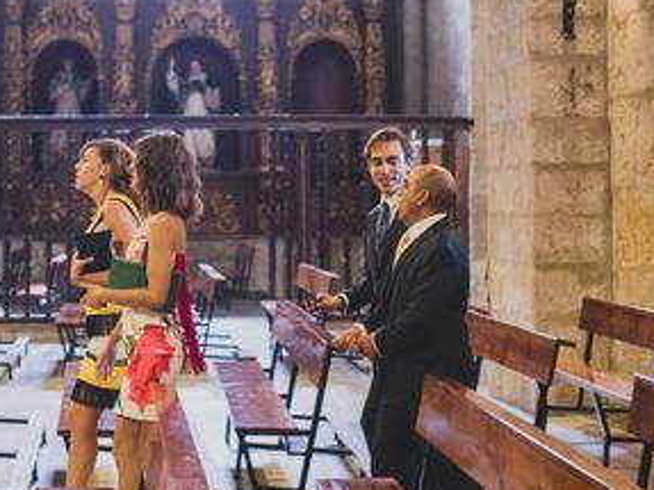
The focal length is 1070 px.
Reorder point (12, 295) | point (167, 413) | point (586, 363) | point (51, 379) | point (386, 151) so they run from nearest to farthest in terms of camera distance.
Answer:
point (167, 413) → point (386, 151) → point (586, 363) → point (51, 379) → point (12, 295)

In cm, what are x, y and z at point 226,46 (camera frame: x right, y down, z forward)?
(-157, -311, 1662)

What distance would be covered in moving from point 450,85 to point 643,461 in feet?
38.8

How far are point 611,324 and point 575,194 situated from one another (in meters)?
1.21

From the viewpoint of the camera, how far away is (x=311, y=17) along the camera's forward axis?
1685 cm

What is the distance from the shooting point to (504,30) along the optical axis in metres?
7.40

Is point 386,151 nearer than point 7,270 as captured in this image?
Yes

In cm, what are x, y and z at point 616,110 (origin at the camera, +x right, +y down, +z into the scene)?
(175, -83, 687)

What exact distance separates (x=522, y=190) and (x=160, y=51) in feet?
34.6

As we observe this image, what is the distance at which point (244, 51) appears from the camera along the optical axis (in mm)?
16714

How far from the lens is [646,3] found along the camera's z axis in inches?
265

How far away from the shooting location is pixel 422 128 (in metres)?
11.4

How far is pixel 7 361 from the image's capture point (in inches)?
317

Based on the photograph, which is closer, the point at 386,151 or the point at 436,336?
the point at 436,336

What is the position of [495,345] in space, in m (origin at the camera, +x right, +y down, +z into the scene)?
(0.76, 0.46, 5.10)

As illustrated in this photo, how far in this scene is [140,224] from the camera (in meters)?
4.12

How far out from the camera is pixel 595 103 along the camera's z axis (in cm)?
691

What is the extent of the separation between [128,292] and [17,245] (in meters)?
12.7

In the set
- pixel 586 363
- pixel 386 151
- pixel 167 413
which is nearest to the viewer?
pixel 167 413

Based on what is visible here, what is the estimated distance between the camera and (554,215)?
688cm

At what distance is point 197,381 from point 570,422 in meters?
2.71

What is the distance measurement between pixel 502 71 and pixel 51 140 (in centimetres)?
1006

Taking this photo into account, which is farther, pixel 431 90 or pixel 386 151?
pixel 431 90
